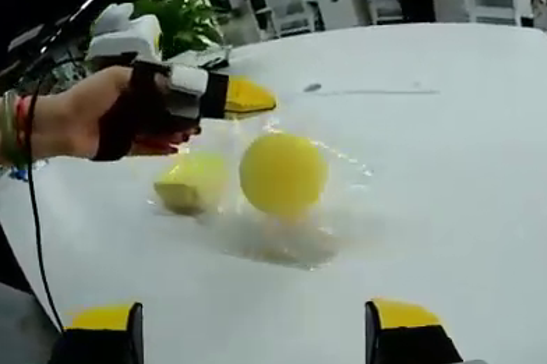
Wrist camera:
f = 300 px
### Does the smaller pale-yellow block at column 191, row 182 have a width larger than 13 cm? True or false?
false

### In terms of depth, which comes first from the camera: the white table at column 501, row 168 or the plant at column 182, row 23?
the white table

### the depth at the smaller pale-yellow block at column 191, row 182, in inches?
14.5 in

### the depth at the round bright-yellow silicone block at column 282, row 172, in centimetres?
26.3 cm

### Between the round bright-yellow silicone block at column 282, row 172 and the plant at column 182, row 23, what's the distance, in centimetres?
68.0 cm

